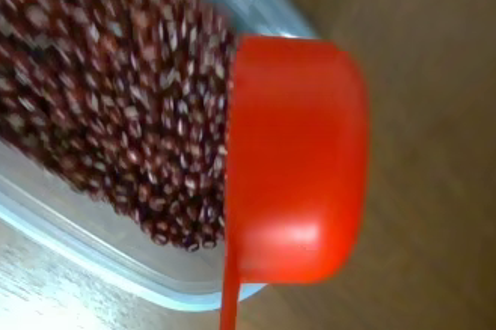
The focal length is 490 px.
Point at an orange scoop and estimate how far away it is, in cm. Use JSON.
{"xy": [299, 92], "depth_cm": 10.1}
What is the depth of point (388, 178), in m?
0.309
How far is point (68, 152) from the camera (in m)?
0.185
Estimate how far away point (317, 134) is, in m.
0.100
